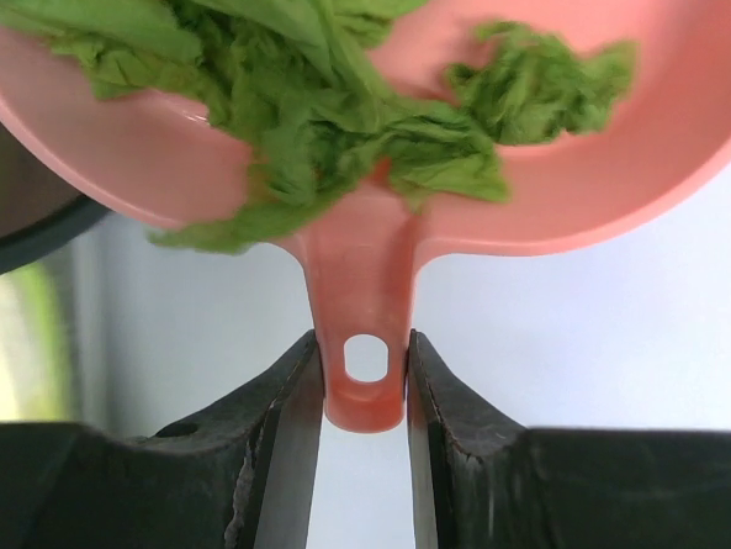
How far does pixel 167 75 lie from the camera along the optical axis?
109mm

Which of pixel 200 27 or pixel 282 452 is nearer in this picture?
pixel 282 452

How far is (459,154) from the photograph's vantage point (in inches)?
4.42

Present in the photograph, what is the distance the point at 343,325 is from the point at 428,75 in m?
0.067

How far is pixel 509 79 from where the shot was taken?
109 mm

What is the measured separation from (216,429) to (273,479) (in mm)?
12

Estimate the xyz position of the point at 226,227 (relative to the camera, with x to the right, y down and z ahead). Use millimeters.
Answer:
(-30, -10, 106)

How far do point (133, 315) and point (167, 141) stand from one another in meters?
0.344

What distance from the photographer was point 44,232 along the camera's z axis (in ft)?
0.513

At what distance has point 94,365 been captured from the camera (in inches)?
16.78

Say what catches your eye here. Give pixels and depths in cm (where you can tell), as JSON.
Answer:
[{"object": "green paper scraps", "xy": [311, 122]}, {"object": "pink dustpan", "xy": [667, 147], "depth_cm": 9.2}]

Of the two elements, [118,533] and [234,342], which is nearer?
[118,533]

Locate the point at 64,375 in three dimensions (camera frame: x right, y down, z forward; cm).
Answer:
(-21.5, 7.2, 35.0)

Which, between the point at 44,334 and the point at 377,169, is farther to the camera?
the point at 44,334

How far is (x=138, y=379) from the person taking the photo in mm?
429

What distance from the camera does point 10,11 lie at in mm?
91

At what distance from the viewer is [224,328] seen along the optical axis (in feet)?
1.159

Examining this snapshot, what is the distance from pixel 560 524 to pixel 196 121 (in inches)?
4.65
